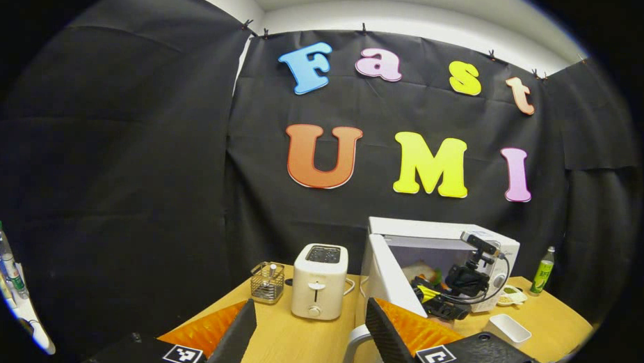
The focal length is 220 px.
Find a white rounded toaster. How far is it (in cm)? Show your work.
Location: (321, 263)
Edge pixels: (292, 277), (344, 284)
Span in the image = sqrt((344 - 292)**2 + (284 - 277)**2) = 52 px
Actual span ~ 11.9 cm
Distance = focal length * actual span / span in the image = 220 * 11.9 / 52 = 50.3 cm
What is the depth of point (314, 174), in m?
0.91
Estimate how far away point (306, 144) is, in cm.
91.0
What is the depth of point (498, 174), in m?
0.78
